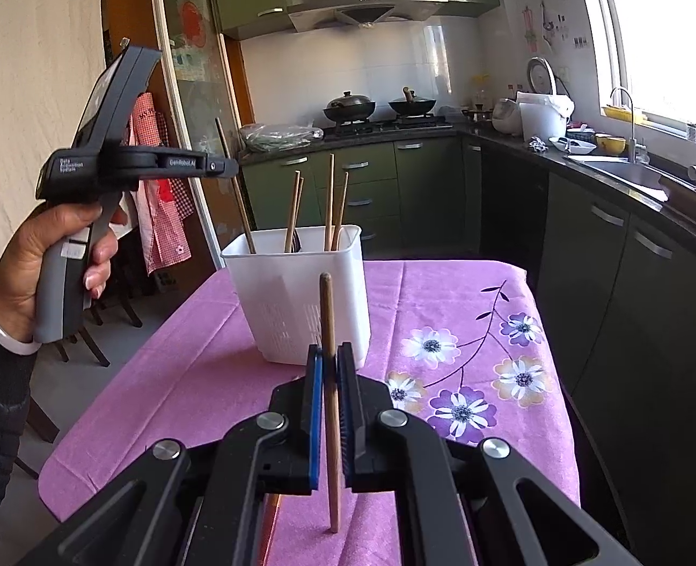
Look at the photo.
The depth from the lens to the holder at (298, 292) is 13 in.
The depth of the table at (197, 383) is 15 in.
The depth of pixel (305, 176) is 71 in.
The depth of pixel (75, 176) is 5 in.
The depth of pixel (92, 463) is 10 in.
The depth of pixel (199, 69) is 51 in.
